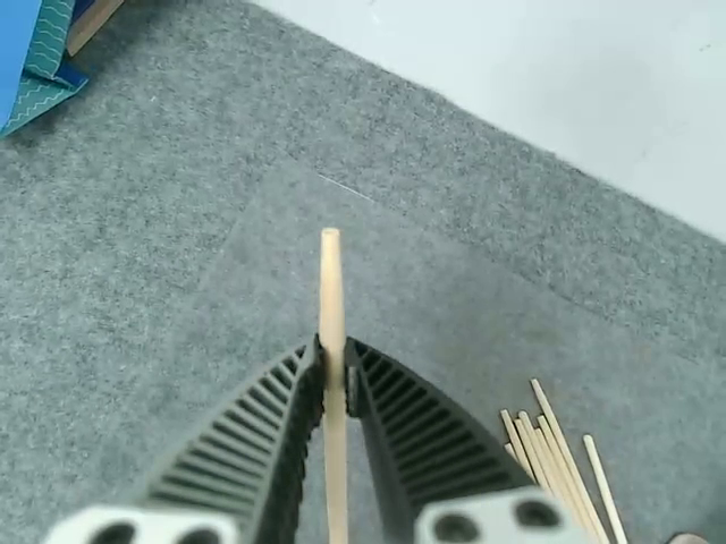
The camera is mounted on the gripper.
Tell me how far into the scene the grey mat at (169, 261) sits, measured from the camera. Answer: 13.2 in.
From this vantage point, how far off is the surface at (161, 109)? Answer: 14.6 in.
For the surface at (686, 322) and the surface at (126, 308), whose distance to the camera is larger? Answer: The surface at (686, 322).
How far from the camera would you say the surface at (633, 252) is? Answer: 16.1 in.
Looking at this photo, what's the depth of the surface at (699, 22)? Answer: 11.8 in.
